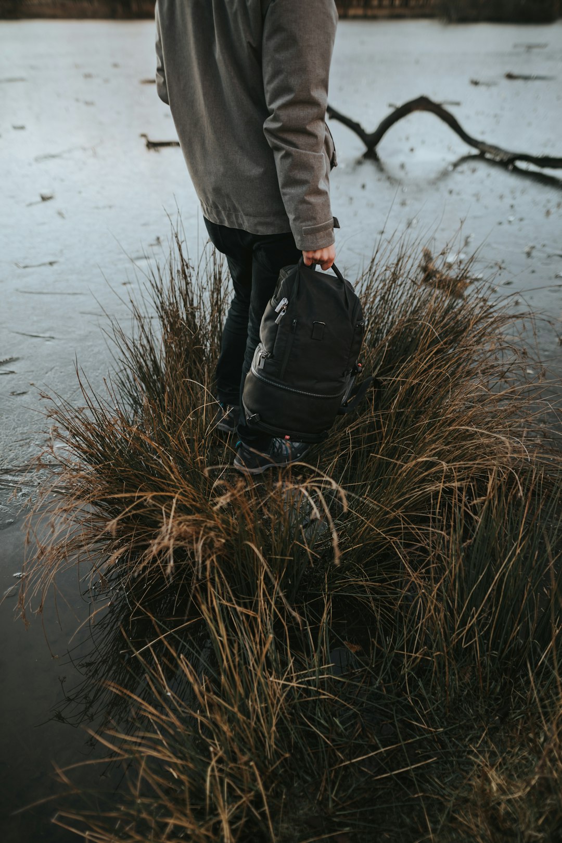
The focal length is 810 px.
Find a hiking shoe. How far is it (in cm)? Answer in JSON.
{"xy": [270, 457], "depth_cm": 237.6}
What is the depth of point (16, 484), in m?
2.500
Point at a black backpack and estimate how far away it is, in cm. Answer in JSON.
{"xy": [305, 356], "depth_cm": 202.0}
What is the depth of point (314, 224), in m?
1.939
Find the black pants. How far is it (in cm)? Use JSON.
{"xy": [247, 307], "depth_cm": 237.9}
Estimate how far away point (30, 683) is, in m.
1.911
